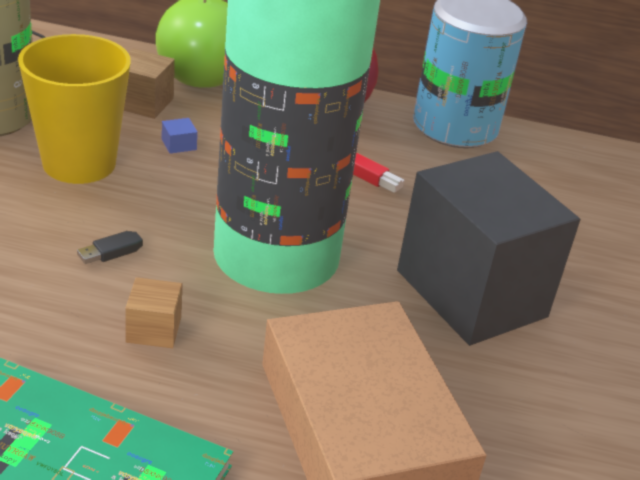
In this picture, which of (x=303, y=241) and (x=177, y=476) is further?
(x=303, y=241)

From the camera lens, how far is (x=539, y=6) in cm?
107.9

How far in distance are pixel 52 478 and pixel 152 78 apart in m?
0.382

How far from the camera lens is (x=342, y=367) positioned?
22.37 inches

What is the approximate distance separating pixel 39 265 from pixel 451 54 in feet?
1.163

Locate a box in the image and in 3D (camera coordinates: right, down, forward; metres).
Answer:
[485, 245], at (0.100, 0.003, 0.610)

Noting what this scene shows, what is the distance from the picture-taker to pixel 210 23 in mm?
829

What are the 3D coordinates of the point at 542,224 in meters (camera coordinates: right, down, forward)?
(0.136, -0.009, 0.621)

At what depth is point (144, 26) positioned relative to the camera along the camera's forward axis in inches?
47.08

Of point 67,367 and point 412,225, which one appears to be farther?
point 412,225

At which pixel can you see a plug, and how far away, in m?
(111, 247), 0.677 m

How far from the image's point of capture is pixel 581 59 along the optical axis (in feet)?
3.620

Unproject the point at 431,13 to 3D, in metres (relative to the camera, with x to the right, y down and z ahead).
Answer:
(0.122, -0.248, 1.110)

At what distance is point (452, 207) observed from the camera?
630 millimetres

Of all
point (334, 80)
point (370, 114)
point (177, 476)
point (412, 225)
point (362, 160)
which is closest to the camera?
point (177, 476)

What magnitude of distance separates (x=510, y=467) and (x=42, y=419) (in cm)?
26.1

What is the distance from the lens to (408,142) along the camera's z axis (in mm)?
843

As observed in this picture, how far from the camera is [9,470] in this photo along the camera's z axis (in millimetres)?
519

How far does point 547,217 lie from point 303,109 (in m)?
0.167
